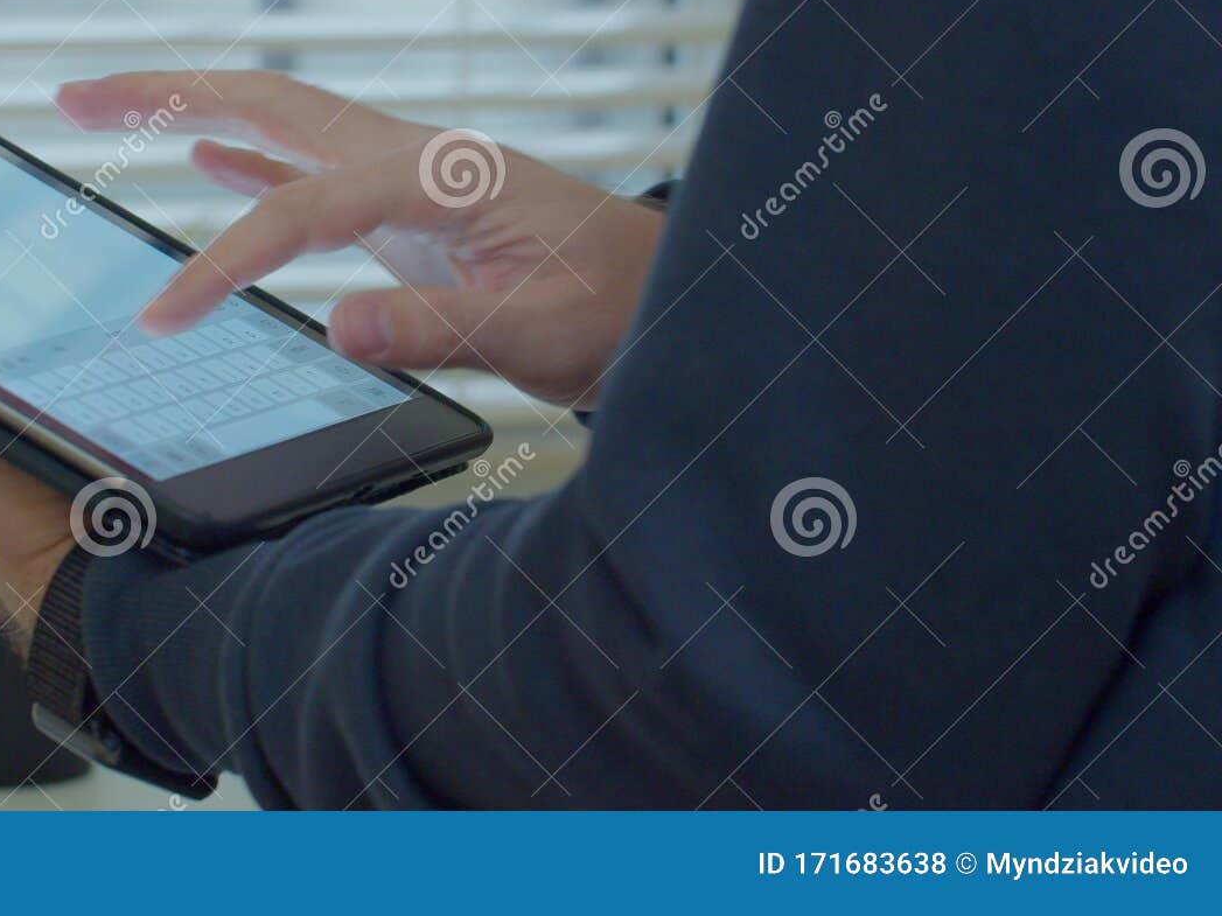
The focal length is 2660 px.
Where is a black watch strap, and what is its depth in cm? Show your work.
Position in the image: (76, 689)
Edge pixels: (42, 595), (188, 797)
Apparent size = √((188 − 42)² + (797 − 595)²) = 249 px
Actual size ≈ 6.2 cm
Depth = focal length × actual size / apparent size = 2660 × 6.2 / 249 = 66.2 cm
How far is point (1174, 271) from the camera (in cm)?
51.2
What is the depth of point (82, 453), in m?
0.656
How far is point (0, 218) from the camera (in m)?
0.737
